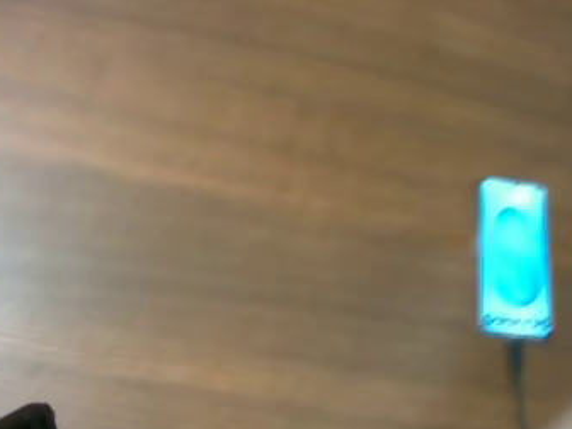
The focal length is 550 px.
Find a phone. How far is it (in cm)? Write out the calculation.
Pixel: (513, 201)
Edges: (515, 181), (515, 337)
Apparent size = 337 - 181 = 156 px
Physical size ≈ 14.8 cm
Depth = focal length · physical size / apparent size = 550 · 14.8 / 156 = 52.2 cm
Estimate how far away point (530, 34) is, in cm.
58.9
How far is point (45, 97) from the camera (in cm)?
43.1
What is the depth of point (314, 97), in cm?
49.7
